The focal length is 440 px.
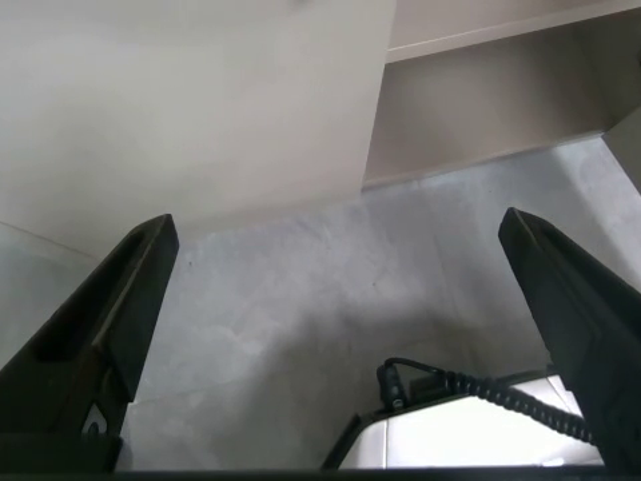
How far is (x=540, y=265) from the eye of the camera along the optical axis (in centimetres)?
11.0

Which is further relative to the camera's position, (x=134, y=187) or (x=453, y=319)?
(x=453, y=319)

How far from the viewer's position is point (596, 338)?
3.50 inches

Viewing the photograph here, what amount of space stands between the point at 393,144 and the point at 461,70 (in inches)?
6.24

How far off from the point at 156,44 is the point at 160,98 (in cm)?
5.6

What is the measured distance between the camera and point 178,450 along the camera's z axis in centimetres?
64.5

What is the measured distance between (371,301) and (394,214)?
0.497 feet

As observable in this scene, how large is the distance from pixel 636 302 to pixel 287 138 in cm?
35.5

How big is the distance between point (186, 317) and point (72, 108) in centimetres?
45.5

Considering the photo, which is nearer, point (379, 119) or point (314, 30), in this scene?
point (314, 30)

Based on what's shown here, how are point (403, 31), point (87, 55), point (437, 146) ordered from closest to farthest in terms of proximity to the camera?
point (87, 55) < point (403, 31) < point (437, 146)

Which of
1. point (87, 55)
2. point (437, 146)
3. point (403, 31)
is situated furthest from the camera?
point (437, 146)

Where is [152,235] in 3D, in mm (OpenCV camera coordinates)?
(-48, -1, 124)

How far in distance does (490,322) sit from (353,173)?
34.7 centimetres

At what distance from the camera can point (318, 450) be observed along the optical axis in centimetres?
64.7

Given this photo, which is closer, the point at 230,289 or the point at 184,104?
the point at 184,104

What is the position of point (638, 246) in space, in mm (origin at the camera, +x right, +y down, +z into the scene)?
(518, 10, 721)

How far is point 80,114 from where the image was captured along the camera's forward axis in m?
0.303

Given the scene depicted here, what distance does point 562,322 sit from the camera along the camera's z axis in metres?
0.101

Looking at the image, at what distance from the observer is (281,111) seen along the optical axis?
1.207 ft

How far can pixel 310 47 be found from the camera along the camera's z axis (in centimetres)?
29.7

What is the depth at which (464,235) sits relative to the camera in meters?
0.731

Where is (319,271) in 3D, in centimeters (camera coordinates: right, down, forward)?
(-0.2, 5.1, 71.6)
